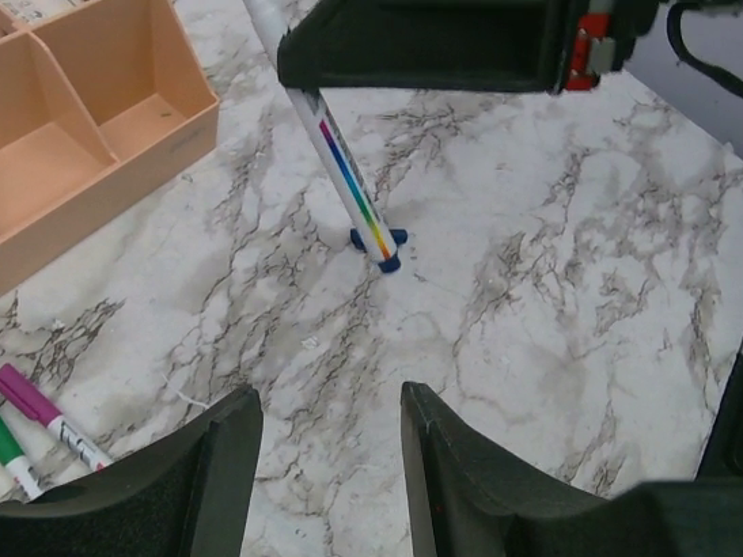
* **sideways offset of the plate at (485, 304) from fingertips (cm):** Not found.
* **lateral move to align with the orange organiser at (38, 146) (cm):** 18.1 to the left
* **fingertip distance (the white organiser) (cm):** Not in the image.
